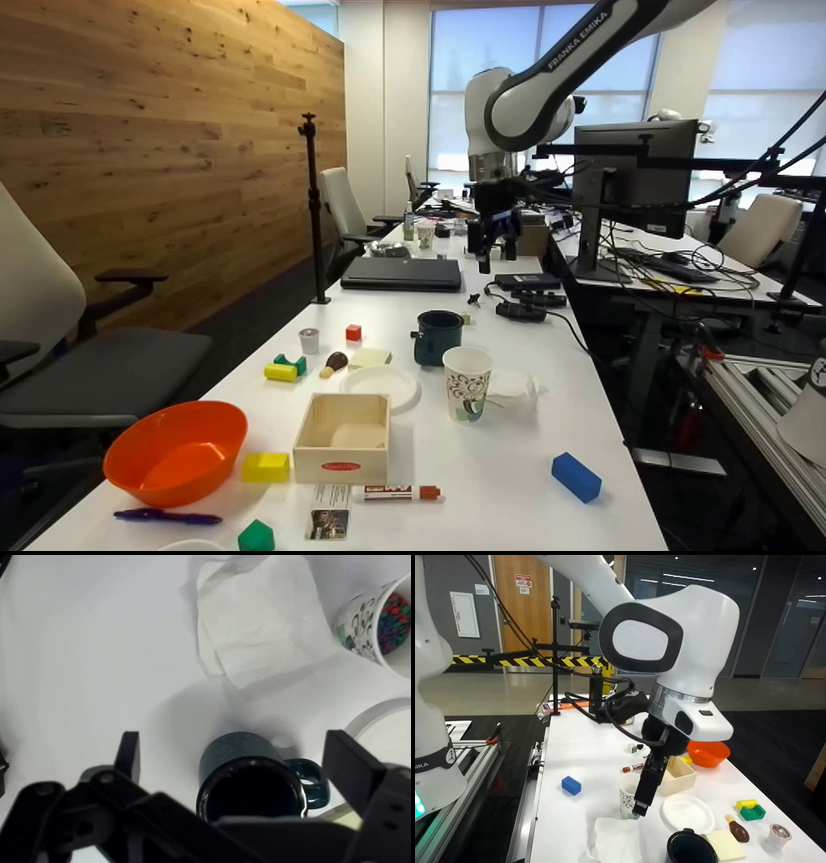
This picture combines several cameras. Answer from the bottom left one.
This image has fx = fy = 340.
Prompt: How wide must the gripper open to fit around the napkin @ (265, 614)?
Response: Approximately 12.5 centimetres

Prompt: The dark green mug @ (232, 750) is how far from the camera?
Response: Approximately 33.8 centimetres

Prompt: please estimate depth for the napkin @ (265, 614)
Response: Approximately 36.1 centimetres

